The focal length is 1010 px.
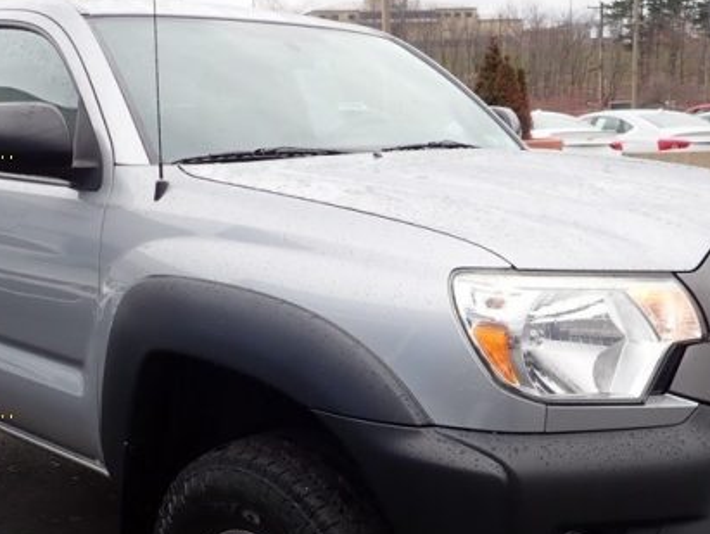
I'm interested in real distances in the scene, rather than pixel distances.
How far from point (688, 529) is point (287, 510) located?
784 millimetres

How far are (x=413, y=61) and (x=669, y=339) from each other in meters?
2.31

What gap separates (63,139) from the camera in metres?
2.65

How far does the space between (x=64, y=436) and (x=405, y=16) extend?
101ft

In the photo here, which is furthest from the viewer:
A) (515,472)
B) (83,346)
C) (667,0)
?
(667,0)

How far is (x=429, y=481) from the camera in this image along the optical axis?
1.86 m

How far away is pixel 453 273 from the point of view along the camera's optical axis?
1.94 meters

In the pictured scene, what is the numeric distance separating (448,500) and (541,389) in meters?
0.27

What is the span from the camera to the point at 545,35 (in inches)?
2613

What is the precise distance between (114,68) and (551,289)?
153 cm

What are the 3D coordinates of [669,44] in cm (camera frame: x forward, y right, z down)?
(7865, 2398, -1693)

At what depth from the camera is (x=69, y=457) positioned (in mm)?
2904

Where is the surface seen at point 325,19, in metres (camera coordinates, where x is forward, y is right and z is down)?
(3.93, -0.11, -0.94)

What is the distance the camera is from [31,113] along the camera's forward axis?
2621 mm

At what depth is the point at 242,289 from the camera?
218 cm

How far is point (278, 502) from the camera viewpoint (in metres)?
2.07

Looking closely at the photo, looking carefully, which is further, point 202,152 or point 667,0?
point 667,0

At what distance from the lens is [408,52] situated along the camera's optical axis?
4.08m

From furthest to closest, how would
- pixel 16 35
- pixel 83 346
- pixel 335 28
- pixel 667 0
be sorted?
pixel 667 0, pixel 335 28, pixel 16 35, pixel 83 346

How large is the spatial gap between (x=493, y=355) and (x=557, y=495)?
28 cm

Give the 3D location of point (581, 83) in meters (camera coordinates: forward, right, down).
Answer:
(68.38, 15.06, -12.14)

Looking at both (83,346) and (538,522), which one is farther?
(83,346)

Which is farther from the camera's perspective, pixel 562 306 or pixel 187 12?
pixel 187 12
